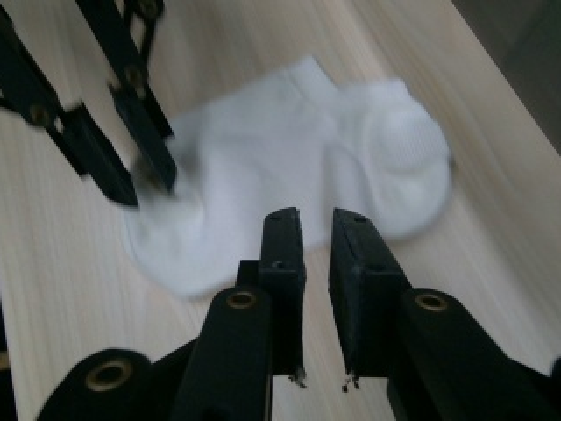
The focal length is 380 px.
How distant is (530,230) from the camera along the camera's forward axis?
155 mm

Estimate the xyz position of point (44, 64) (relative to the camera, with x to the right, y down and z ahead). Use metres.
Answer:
(-0.129, -0.080, 0.205)

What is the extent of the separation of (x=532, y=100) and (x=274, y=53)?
0.12m

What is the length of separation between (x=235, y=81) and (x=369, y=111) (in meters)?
0.07

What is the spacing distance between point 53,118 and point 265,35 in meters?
0.11

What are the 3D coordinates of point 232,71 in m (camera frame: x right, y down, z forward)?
(-0.024, -0.070, 0.191)

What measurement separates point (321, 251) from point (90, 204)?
111mm

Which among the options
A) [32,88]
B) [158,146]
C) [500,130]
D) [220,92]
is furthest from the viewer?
[220,92]

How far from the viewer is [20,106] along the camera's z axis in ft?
0.39

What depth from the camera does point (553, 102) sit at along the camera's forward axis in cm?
15.0

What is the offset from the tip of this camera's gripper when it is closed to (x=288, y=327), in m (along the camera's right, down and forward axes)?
(-0.006, 0.016, -0.037)

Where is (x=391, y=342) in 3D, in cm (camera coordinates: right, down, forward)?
(2.1, 2.5, 7.3)

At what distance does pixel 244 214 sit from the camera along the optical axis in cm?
17.0

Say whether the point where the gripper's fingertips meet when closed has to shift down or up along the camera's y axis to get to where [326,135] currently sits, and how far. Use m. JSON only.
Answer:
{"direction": "up", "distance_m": 0.041}

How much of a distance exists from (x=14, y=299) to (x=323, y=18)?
7.86 inches

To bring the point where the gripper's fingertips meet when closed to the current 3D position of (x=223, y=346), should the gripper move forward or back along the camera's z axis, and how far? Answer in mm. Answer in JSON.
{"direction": "back", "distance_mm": 57}

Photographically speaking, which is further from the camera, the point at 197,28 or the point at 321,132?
the point at 197,28

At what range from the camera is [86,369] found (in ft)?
0.18

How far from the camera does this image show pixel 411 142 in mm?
170

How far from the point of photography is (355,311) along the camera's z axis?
0.247 ft

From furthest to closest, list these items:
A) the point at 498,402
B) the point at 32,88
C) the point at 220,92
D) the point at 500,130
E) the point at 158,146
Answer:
the point at 220,92 > the point at 500,130 > the point at 158,146 > the point at 32,88 > the point at 498,402

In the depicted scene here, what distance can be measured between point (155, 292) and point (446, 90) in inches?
6.26

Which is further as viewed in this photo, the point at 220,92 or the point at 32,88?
the point at 220,92

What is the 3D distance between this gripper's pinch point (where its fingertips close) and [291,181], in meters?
0.06

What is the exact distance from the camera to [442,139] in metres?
0.17

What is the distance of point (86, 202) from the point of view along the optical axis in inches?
7.09

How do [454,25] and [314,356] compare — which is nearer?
[314,356]
